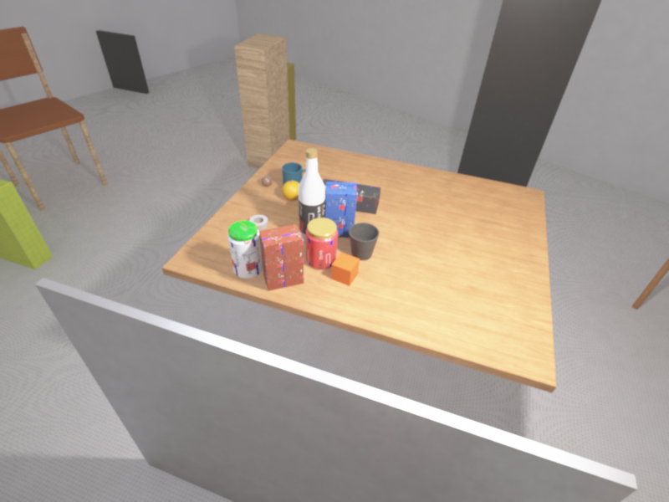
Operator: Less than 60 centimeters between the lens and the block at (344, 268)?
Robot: No.
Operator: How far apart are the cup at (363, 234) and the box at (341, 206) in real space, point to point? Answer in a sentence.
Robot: The cup at (363, 234) and the box at (341, 206) sit about 10.9 centimeters from each other.
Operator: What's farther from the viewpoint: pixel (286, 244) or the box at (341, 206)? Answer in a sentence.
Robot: Of pixel (286, 244) and the box at (341, 206), the more distant from the viewpoint is the box at (341, 206).
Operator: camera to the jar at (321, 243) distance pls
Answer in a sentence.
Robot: From the lens, the jar at (321, 243) is about 112.0 centimeters away.
